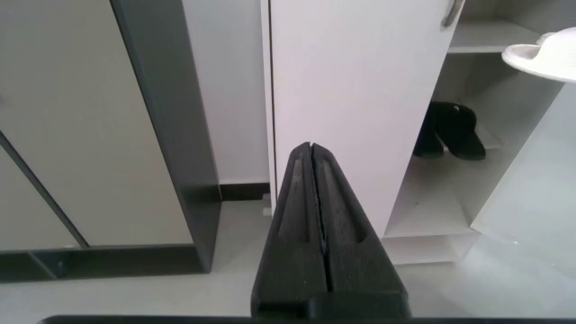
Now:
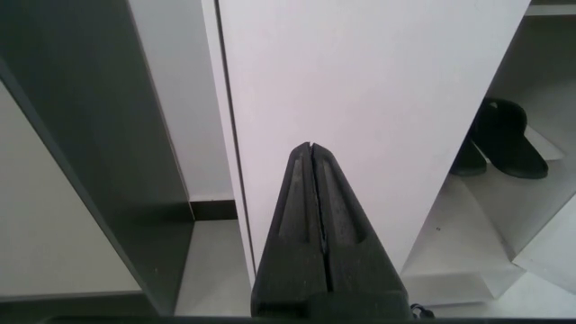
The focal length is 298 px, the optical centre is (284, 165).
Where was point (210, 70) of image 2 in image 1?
[242, 82]
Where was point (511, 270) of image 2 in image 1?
[470, 233]
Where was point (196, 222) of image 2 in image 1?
[223, 202]
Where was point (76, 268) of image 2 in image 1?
[152, 226]
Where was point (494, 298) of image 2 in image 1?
[460, 258]
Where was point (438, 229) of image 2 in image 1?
[417, 203]
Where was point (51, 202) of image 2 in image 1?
[149, 175]
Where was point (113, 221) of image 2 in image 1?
[183, 191]
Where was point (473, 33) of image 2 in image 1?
[418, 69]
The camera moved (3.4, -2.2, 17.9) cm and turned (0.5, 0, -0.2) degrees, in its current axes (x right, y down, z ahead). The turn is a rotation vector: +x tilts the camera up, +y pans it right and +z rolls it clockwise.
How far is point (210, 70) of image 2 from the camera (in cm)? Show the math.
In image 1: (242, 82)
Lens distortion: small
Corrected for the turn = (242, 82) rotated by (-0.5, 0, 0.2) degrees = (242, 85)
Disparity in x = 242 - 210 = 32 px
Pixels from centre = 242 - 284 = -42 px
Depth = (focal length * move right - pixels from centre * move ahead) / disparity = (298 * 3.4 - (-42) * 17.9) / 32 = (1013.2 - (-751.8)) / 32 = 1765 / 32 = 55.2 cm
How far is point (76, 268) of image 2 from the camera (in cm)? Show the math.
In image 1: (152, 226)
Lens distortion: small
Corrected for the turn = (152, 226) rotated by (-0.5, 0, 0.2) degrees = (152, 228)
Disparity in x = 152 - 76 = 76 px
Pixels from centre = 152 - 284 = -132 px
Depth = (focal length * move right - pixels from centre * move ahead) / disparity = (298 * 3.4 - (-132) * 17.9) / 76 = (1013.2 - (-2362.8)) / 76 = 3376 / 76 = 44.4 cm
